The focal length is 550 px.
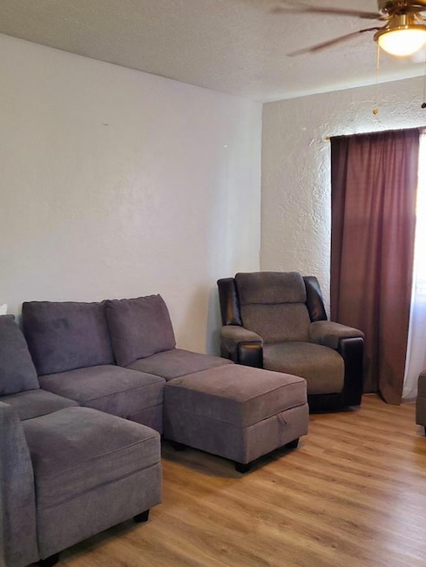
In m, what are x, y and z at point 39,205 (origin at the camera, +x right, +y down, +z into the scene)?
(-1.10, -0.50, 3.57)

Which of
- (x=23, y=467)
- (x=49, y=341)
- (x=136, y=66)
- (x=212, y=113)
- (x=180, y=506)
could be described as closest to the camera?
(x=23, y=467)

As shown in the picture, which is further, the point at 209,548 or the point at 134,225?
the point at 134,225

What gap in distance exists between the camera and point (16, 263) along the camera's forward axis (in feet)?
11.3

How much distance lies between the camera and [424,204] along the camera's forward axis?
4333 millimetres

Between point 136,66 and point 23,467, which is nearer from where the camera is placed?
point 23,467

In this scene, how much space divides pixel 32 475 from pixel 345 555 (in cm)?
131

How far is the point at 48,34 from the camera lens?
332 centimetres

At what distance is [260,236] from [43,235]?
89.9 inches

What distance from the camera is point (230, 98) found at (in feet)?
15.9

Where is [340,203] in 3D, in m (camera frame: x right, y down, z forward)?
(1.06, -0.67, 4.67)

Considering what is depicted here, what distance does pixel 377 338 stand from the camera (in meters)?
4.49

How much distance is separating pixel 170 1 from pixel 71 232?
1586mm

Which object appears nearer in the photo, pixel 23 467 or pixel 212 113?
pixel 23 467

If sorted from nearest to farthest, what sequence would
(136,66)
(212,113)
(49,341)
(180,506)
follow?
(180,506) → (49,341) → (136,66) → (212,113)

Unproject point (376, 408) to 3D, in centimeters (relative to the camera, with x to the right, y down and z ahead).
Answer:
(127, 97, 425)

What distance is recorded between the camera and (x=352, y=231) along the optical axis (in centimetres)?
460

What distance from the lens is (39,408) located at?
2.72m

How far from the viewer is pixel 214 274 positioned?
4.84 m

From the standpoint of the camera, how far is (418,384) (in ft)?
11.6

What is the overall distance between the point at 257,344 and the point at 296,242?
4.98 ft

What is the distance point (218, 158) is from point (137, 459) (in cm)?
301

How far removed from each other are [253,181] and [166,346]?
1956 millimetres
